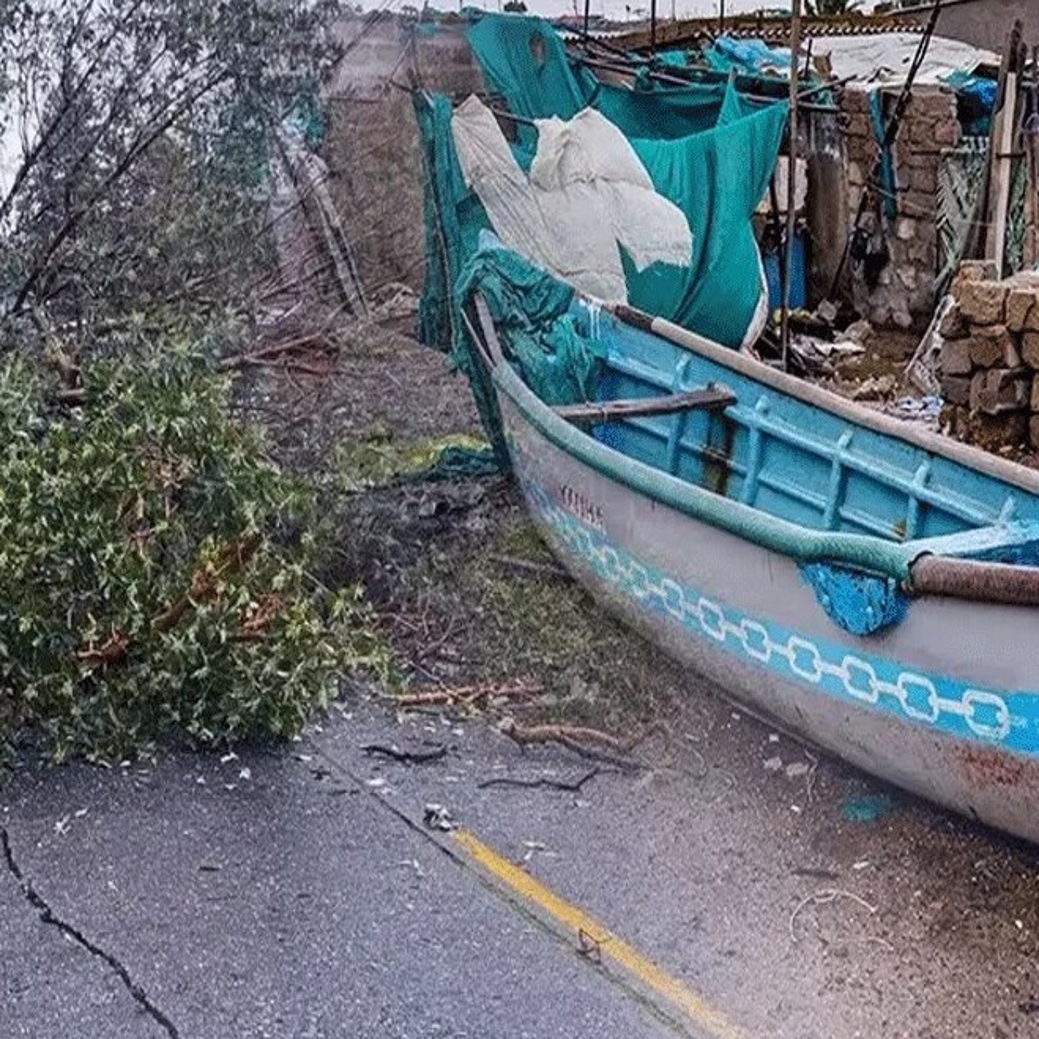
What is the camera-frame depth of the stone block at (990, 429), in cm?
925.0
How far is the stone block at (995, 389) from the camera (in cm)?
919.5
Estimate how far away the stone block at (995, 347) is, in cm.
918.8
